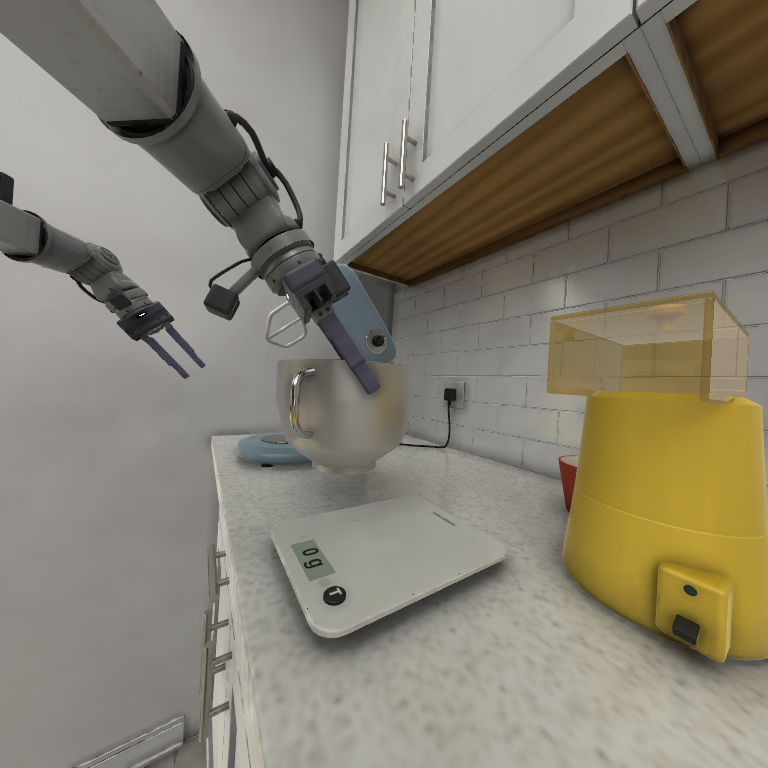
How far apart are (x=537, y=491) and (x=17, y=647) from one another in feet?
4.053

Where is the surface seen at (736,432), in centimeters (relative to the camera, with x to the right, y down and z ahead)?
(27.3, 3.8, 21.7)

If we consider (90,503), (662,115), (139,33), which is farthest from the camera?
(90,503)

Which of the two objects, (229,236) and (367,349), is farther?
(229,236)

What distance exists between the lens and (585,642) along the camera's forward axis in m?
0.214

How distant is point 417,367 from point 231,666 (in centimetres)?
87.3

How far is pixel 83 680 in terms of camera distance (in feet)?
2.370

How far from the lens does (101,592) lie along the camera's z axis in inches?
28.98

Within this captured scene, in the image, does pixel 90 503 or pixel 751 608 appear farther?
pixel 90 503

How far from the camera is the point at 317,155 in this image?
1.015 meters

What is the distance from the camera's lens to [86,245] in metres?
0.481

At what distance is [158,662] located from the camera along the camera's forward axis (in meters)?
0.806

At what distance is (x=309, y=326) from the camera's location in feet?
3.335

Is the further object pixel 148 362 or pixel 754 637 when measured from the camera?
pixel 148 362

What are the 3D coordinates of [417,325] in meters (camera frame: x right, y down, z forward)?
(0.127, -0.222, 1.067)

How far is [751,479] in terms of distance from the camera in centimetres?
21.6

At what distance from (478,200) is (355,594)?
733 millimetres

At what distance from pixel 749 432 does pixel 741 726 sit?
18.7 cm

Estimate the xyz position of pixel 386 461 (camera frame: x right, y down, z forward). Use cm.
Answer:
(0.6, 19.0, 68.9)

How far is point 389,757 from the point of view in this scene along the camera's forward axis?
0.141 meters

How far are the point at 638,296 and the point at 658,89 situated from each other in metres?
0.298

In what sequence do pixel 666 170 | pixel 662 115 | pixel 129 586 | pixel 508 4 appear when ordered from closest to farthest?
1. pixel 662 115
2. pixel 508 4
3. pixel 666 170
4. pixel 129 586

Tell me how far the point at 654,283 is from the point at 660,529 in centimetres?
48.8
